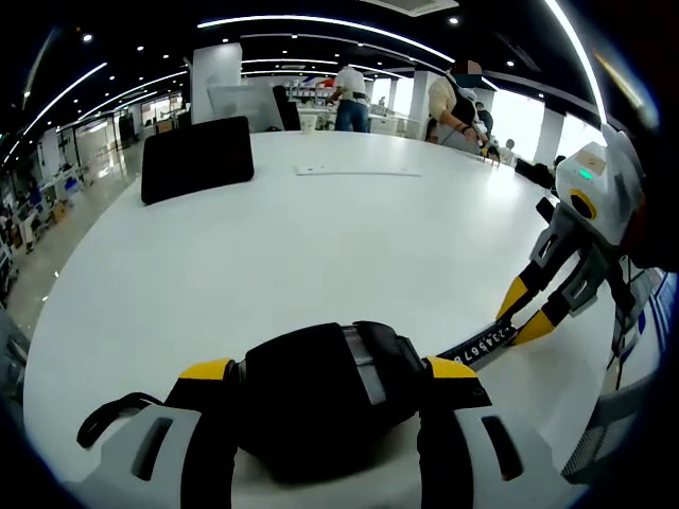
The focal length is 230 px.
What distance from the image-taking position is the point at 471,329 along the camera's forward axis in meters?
0.174

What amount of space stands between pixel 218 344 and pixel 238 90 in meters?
1.211

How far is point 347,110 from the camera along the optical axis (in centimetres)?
211.7

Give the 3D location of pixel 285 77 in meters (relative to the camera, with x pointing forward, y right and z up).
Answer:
(4.652, -1.373, 5.053)

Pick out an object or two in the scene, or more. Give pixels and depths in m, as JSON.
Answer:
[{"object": "black tape measure case", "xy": [330, 387], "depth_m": 0.057}]

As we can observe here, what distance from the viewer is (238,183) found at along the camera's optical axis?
36.9 cm

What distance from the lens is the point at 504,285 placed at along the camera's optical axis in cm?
22.1

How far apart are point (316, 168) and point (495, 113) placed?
19.621 ft

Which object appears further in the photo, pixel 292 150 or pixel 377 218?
pixel 292 150

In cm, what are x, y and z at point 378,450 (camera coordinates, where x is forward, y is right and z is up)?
(9.7, 2.6, -11.5)

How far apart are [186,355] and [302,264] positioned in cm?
13.8

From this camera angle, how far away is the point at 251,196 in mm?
330

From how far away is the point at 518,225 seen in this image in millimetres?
375

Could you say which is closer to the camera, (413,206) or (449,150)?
(413,206)

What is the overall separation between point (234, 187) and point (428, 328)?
36.9 centimetres

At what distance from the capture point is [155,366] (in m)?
0.116

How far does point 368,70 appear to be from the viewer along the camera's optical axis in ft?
15.848

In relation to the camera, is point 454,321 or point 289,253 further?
point 289,253
